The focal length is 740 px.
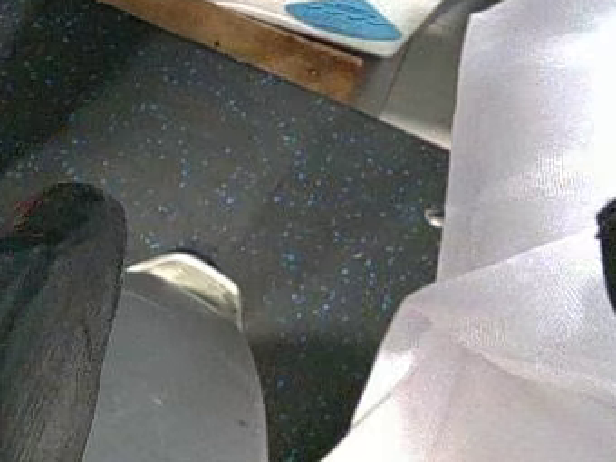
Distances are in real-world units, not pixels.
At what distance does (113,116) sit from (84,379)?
0.589 meters

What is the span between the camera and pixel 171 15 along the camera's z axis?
27.98 inches

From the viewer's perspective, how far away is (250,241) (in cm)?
64.8

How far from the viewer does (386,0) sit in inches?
22.26

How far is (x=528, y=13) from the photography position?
0.302 m

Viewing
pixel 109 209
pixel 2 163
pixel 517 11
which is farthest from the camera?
pixel 2 163

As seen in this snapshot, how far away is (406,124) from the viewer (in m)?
0.841

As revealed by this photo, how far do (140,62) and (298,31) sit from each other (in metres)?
0.168

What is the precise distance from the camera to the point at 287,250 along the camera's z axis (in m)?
0.651

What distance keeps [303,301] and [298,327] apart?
0.075 ft

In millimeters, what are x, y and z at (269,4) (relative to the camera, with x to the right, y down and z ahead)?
(-35, -201, 640)

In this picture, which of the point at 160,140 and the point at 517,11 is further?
the point at 160,140

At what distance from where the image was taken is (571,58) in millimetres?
273

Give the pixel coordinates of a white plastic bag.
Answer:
(609,131)

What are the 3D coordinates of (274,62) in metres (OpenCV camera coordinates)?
(-0.034, -0.168, 0.720)

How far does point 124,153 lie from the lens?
0.637m

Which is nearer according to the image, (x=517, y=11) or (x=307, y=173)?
(x=517, y=11)
